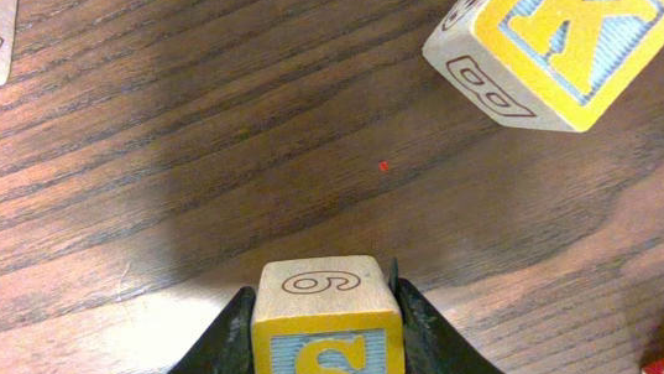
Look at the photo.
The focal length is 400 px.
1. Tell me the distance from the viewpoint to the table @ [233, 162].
10.0 centimeters, roughly.
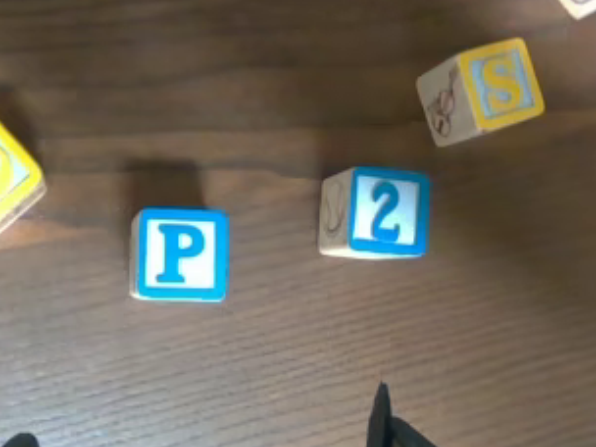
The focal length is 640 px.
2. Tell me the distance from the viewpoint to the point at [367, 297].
25.9 centimeters, roughly.
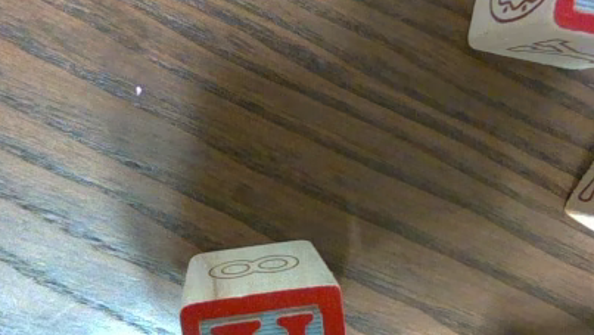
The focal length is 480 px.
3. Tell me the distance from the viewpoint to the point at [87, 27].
10.3 centimeters, roughly.
